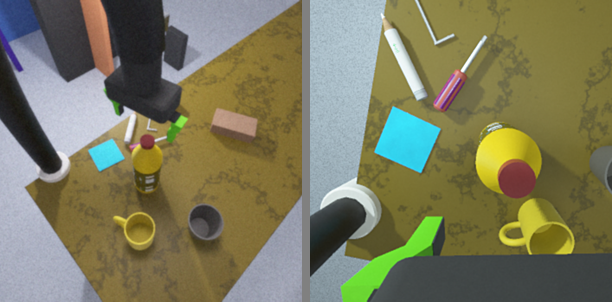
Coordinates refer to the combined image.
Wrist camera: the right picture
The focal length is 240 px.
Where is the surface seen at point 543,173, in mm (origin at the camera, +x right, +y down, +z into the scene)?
(140, 38, 398)

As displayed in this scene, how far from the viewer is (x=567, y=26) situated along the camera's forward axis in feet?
1.17

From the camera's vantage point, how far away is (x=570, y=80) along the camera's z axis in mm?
369

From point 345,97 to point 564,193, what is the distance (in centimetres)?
112.6

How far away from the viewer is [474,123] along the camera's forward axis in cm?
39.5

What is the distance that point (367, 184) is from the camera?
42.9 cm

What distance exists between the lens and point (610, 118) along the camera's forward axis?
0.37 m

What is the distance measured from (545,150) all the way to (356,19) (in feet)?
3.69

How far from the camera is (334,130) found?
1251 millimetres

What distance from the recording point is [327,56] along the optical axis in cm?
119.4

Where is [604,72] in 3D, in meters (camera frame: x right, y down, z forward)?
(0.228, -0.125, 0.362)

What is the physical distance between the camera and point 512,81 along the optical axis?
0.38 meters
